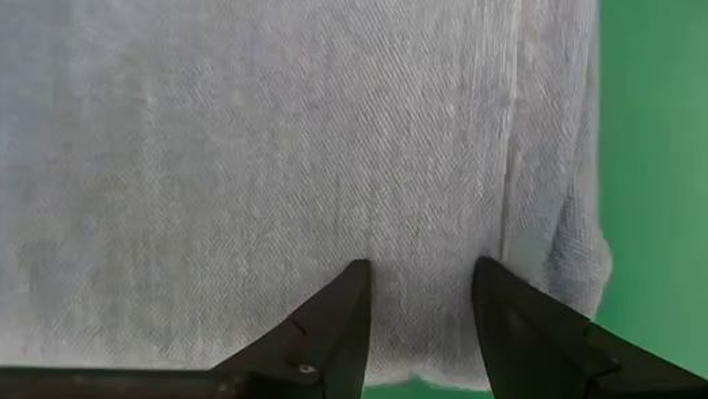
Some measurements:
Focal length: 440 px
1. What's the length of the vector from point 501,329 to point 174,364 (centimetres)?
8.2 centimetres
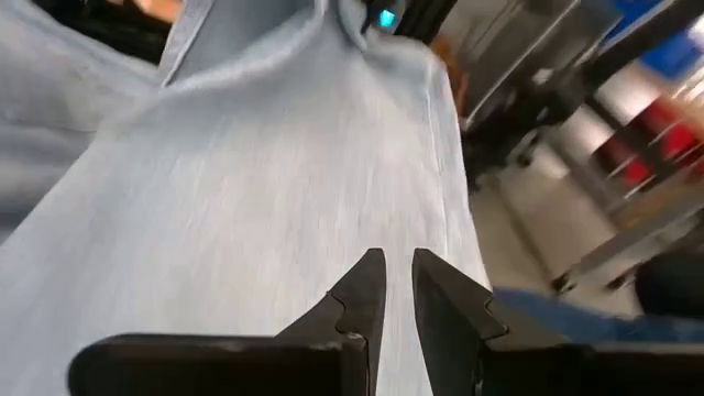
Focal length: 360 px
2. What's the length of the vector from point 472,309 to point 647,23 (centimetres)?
75.1 centimetres
